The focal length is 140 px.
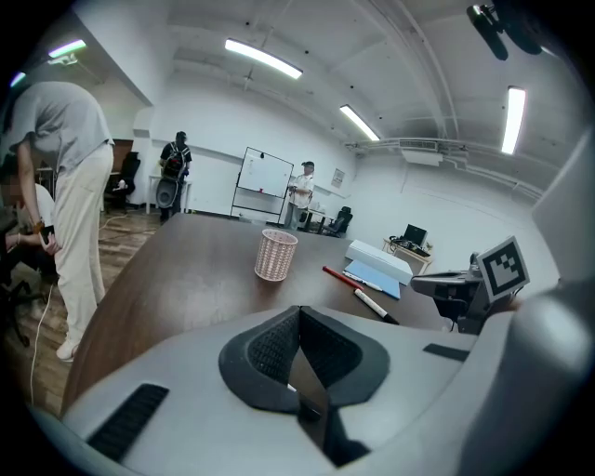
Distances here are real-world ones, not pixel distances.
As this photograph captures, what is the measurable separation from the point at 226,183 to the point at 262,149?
1.12 m

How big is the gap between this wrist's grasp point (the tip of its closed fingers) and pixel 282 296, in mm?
179

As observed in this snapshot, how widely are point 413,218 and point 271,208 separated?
3.59 meters

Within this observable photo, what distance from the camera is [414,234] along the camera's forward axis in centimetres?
238.6

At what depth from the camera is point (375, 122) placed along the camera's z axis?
8.359ft

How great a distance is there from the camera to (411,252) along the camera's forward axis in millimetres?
2111

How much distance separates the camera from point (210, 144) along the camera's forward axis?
2271mm

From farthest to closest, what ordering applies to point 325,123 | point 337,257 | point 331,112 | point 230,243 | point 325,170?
point 325,170 > point 325,123 > point 331,112 > point 337,257 > point 230,243

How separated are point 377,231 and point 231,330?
423.9 cm

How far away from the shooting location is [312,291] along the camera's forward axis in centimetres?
31.8

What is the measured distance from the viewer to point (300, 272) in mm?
385

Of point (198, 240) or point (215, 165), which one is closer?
point (198, 240)

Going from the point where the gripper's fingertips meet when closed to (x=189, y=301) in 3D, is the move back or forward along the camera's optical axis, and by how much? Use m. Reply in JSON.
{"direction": "forward", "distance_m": 0.066}

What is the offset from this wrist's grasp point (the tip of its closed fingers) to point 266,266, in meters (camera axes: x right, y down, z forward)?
(-0.078, 0.010, 0.189)

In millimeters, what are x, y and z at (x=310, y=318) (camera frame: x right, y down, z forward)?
(9, 57, 91)

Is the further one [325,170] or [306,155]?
[325,170]

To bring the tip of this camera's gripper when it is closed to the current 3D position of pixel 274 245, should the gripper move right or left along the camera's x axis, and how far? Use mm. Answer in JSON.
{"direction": "left", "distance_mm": 57}

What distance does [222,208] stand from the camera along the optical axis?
2.92m

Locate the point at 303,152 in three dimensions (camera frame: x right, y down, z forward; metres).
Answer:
(0.130, -2.198, 3.305)

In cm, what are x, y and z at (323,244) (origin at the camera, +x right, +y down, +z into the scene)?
(13.8, 3.5, 75.0)

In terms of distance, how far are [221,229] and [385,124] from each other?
4.07 metres

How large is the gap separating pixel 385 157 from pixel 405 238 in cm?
271.0

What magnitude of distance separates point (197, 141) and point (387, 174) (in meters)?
4.82

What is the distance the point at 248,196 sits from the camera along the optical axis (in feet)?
9.97

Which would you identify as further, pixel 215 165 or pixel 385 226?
pixel 385 226

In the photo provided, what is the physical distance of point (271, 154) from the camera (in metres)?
2.96

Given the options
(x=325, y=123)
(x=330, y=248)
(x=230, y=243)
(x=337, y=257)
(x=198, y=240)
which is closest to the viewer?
(x=198, y=240)
